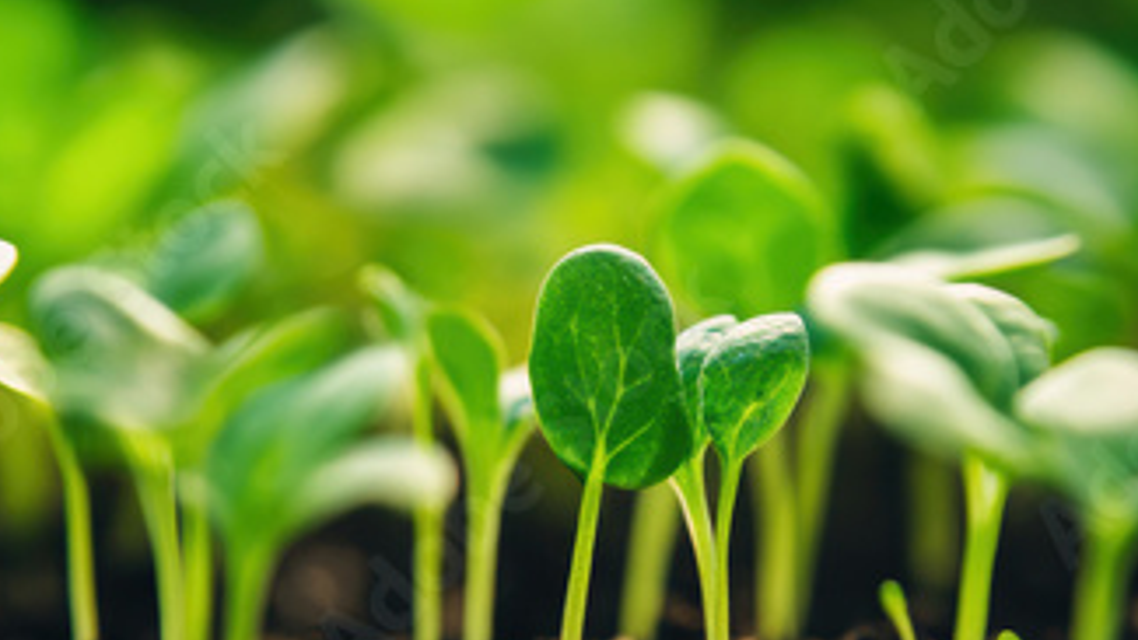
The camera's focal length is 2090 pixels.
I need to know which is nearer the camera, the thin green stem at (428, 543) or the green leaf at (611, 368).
Should be the green leaf.

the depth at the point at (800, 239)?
I'd estimate 8.0 inches.

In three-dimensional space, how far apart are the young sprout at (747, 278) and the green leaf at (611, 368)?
Just about 1.3 inches.

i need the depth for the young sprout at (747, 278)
It's roughly 8.1 inches from the lens.

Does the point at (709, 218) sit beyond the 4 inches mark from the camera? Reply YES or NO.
YES

